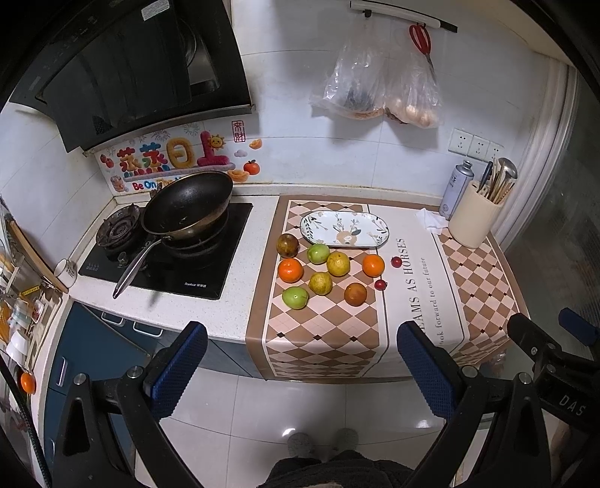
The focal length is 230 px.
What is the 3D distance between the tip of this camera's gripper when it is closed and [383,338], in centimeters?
43.1

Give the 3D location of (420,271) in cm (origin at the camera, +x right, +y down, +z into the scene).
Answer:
(34.9, 4.9, 60.6)

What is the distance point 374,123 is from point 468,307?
2.048ft

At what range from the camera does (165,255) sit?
65.6 centimetres

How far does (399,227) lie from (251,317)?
1.818 ft

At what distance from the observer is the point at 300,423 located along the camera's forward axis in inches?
36.93

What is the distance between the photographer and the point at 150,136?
0.656 m

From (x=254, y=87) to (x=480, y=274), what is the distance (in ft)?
3.044

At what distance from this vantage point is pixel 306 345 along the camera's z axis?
1.595 feet

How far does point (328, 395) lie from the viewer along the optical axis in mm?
1039

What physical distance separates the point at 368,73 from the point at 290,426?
1.428 metres

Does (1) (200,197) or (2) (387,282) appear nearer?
(2) (387,282)

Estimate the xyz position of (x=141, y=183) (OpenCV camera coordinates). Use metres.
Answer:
(-0.730, -0.326, 0.829)

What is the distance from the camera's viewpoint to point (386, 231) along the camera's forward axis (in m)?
0.682

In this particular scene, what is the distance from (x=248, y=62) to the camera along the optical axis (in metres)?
0.483

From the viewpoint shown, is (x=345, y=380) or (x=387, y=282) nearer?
(x=387, y=282)

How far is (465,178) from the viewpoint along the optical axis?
615 mm

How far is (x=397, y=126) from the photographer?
0.610 meters

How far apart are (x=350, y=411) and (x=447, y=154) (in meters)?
1.244

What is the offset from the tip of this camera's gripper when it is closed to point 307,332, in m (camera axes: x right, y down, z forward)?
(0.014, 0.140, 0.373)

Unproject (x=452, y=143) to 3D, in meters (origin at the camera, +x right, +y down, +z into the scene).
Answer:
(0.528, -0.389, 0.608)

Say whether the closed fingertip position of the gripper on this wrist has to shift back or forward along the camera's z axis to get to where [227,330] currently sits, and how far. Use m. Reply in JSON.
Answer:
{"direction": "forward", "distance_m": 0.375}

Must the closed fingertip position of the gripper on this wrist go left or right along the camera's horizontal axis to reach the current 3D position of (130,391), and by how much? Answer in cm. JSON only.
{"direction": "left", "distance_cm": 5.7}

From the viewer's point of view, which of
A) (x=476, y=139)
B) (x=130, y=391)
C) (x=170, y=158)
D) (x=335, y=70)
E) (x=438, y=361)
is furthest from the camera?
(x=170, y=158)

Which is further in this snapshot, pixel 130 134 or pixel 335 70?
pixel 130 134

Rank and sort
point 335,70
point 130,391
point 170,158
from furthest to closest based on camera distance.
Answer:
1. point 170,158
2. point 335,70
3. point 130,391

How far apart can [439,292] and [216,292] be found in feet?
2.000
